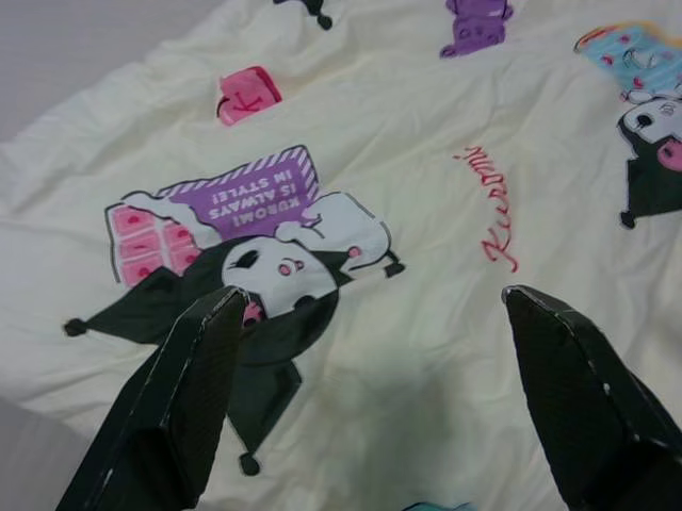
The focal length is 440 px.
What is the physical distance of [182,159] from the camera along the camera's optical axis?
16.02 inches

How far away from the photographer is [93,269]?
356 mm

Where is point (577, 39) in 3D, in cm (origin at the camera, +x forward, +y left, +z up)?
(50.2, -26.8, 24.9)

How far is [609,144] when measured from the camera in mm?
428

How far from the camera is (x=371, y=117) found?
0.439 metres

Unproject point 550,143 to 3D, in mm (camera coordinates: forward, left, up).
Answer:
(429, -203, 110)

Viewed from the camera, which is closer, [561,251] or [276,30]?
[561,251]

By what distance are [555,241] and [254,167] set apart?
10.95 inches

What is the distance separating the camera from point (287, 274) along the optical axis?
358 mm

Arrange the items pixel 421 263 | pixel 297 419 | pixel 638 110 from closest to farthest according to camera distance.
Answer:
pixel 297 419, pixel 421 263, pixel 638 110

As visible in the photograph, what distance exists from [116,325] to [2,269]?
102mm

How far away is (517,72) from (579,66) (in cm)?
7.1

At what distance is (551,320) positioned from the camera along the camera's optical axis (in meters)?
0.089

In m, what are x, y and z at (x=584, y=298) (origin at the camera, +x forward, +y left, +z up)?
(0.355, -0.196, -0.037)

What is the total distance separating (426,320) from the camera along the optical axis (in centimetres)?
34.4

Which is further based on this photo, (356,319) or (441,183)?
(441,183)

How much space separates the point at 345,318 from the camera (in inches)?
13.63

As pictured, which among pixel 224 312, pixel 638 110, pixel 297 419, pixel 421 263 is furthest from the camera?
pixel 638 110

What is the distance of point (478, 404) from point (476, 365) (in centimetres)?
2.8

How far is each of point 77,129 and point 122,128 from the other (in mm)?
40

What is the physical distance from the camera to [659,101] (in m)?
0.456

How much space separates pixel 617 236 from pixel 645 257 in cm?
2.8
